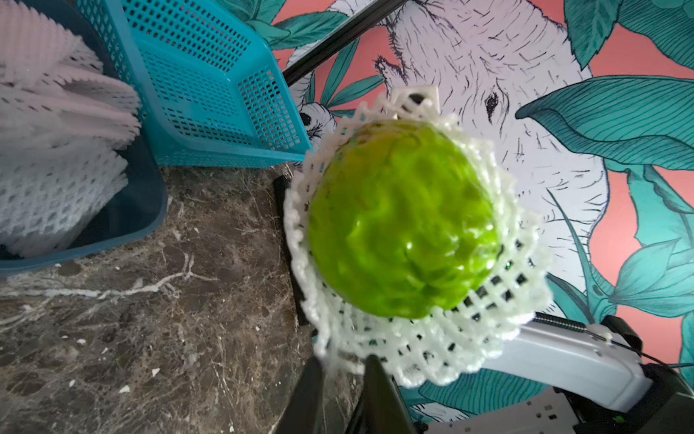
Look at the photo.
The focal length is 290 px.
* **pixel column 132, row 412 depth value (inches):** 10.0
* **closest to lens, pixel column 431, row 311 or pixel column 105, row 67:** pixel column 431, row 311
* **Euclidean distance pixel column 43, row 25 to pixel column 132, row 412 (inches):** 12.0
* **pixel column 374, row 361 z distance from camera (inches):** 3.6
* **range delta pixel column 479, row 2 minus pixel column 43, row 25 (inches):** 16.5
* **measured distance pixel column 374, row 361 to pixel column 652, row 117 (inches):** 29.7
* **pixel column 652, row 117 camera distance (inches):** 21.4
* **pixel column 105, row 67 to pixel column 479, row 2 dist (inches):** 27.9
